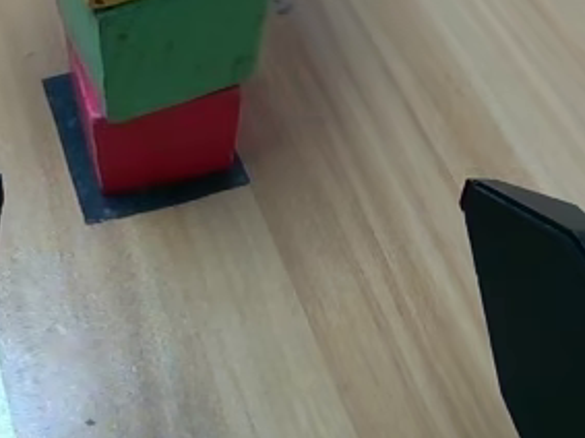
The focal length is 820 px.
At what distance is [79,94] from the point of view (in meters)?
0.22

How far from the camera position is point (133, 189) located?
0.23 metres

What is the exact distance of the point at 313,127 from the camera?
248 millimetres

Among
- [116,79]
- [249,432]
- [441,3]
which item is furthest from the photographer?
[441,3]

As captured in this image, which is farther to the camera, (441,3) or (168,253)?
(441,3)

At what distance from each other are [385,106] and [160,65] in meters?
0.10

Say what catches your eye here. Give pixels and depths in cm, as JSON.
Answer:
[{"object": "red block", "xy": [164, 135], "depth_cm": 21.1}, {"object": "green block", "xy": [172, 38], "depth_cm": 17.5}]

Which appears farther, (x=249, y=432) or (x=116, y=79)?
(x=249, y=432)

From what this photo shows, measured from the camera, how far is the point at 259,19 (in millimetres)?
183

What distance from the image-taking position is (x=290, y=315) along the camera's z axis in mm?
220

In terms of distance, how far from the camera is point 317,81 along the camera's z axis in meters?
0.26

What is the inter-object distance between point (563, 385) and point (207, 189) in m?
0.14

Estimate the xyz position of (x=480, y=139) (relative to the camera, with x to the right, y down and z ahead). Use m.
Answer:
(0.055, -0.024, 0.254)

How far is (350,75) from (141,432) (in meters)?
0.13

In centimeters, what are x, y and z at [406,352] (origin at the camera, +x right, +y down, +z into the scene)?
(2.8, 3.4, 21.9)

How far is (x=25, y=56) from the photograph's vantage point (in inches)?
9.67

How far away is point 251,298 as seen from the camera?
0.22 meters

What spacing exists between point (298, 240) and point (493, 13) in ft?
0.36
